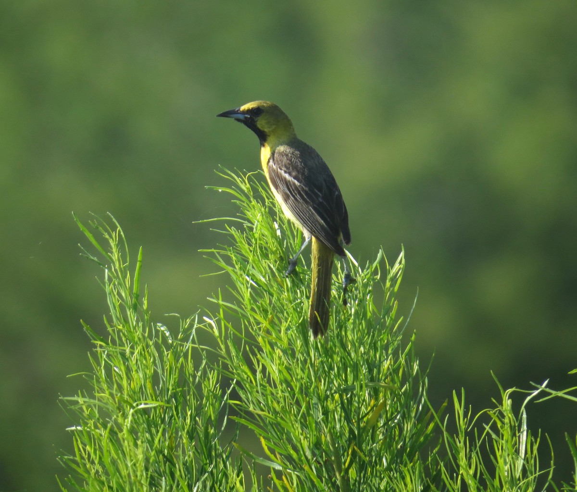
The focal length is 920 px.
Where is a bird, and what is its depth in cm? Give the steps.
Pixel: (302, 199)
Opposite edges: (265, 101), (328, 327)
Span in pixels = √((328 − 265)² + (327 − 101)²) = 235 px
Actual span ≈ 14.5 cm
Distance = focal length × actual span ÷ span in pixels = 920 × 14.5 ÷ 235 = 56.8 cm
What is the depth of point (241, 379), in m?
0.359
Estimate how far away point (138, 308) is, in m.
0.357
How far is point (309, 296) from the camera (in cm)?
38.2
